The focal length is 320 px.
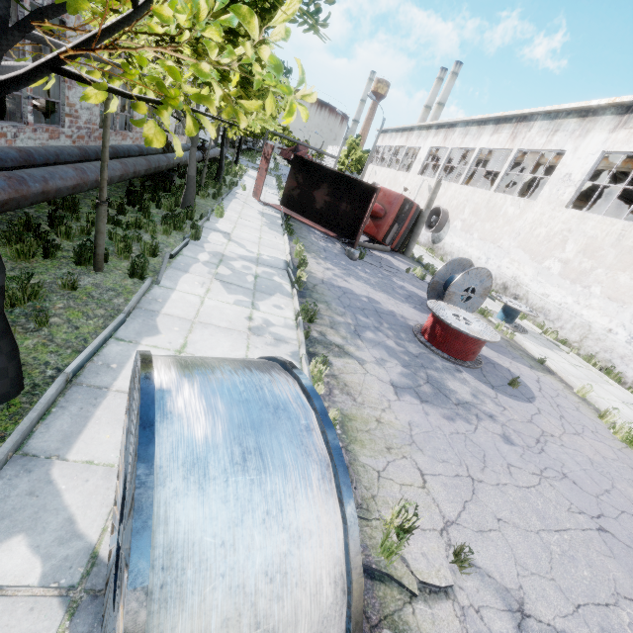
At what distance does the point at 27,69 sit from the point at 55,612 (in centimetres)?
385

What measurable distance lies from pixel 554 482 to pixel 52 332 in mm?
8073

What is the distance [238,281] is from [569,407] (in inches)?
359

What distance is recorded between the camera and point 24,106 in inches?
370

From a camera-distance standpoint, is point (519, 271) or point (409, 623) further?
point (519, 271)

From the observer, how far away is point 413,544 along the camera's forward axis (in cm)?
346

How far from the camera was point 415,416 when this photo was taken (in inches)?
219

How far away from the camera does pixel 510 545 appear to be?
154 inches

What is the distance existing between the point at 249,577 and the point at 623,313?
1634cm

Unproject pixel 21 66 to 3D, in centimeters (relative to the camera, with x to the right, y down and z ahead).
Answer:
(-269, -227, 288)

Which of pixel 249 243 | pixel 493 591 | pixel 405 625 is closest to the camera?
pixel 405 625

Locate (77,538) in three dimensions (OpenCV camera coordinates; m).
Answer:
(-1.90, 1.77, 2.52)

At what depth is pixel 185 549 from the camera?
1.09 metres

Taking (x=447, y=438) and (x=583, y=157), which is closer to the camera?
(x=447, y=438)

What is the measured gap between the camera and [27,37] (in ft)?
8.32

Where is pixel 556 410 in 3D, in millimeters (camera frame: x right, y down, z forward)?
(5920, 2332, 7812)

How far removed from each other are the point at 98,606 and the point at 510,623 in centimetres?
370

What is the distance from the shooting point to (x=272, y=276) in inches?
354

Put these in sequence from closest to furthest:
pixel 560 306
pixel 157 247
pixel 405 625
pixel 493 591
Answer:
pixel 405 625, pixel 493 591, pixel 157 247, pixel 560 306

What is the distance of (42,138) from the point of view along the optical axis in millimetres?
10359

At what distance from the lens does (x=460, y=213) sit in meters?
23.2

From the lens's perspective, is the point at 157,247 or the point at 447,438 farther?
the point at 157,247

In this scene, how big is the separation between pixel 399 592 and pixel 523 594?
61.5 inches
